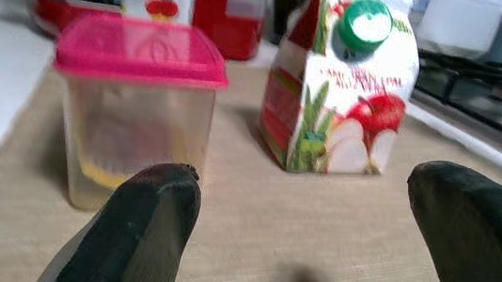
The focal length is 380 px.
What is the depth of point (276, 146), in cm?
22.1
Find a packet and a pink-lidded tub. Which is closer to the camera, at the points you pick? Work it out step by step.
Packet: pixel (344, 70), depth ≈ 20.7 cm
Pink-lidded tub: pixel (144, 79), depth ≈ 13.3 cm
Comparison: 13.3 < 20.7
Closer: pink-lidded tub
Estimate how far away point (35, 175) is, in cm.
15.7
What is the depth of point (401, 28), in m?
0.217
